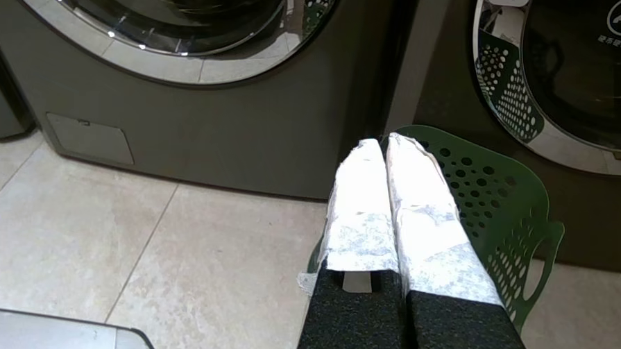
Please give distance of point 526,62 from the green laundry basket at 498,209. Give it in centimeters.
26.6 centimeters
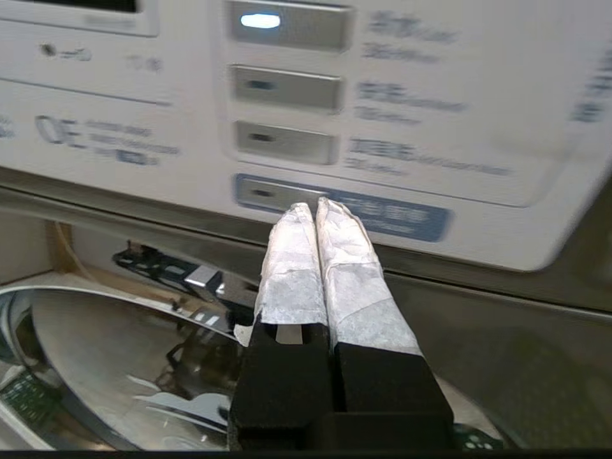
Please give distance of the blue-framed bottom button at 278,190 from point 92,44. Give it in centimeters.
6.7 centimeters
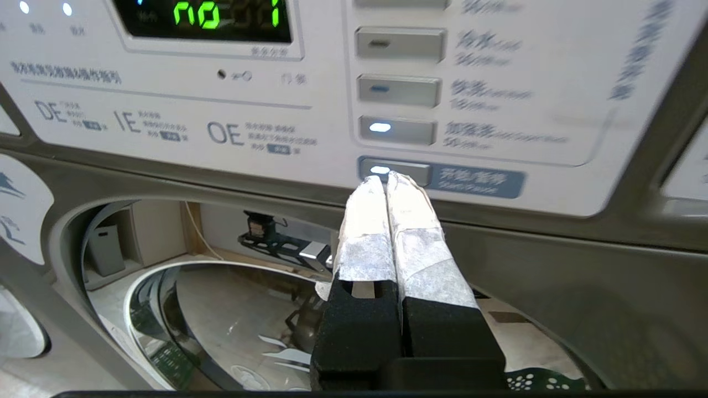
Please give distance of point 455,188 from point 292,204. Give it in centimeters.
6.9 centimeters
